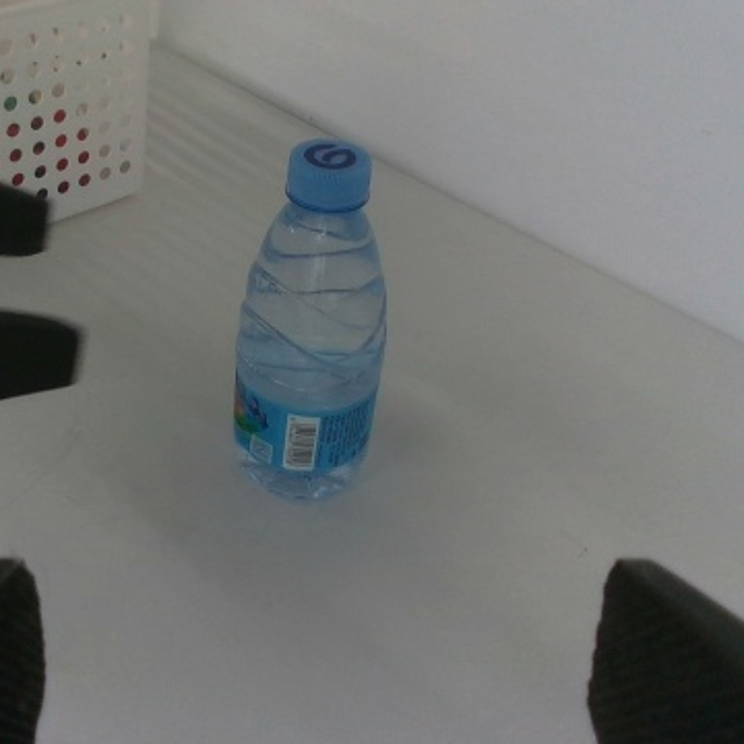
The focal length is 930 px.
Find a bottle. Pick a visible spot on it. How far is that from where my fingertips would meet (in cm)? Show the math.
Where the fingertips would meet: at (326, 619), depth ≈ 11.9 cm
Bottle: at (313, 306), depth ≈ 36.6 cm
Ahead = object depth - fingertip depth = 36.6 - 11.9 = 24.7 cm
Right of the fingertips ≈ 0.9 cm
Down from the fingertips ≈ -5.6 cm
Straight-line distance = sqrt(ahead^2 + right^2 + down^2) = sqrt(24.7^2 + 0.9^2 + (-5.6)^2) = 25.3 cm
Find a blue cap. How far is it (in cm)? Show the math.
Location: (327, 187)
Edges: (288, 170), (368, 179)
Apparent size = sqrt((368 - 288)^2 + (179 - 170)^2) = 81 px
Physical size ≈ 3.0 cm
Depth = focal length * physical size / apparent size = 930 * 3.0 / 81 = 34.4 cm
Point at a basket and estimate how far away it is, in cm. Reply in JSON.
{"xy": [1, 81], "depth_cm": 51.3}
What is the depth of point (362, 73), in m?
0.693
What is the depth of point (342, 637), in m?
0.382
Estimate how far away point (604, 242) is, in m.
0.605
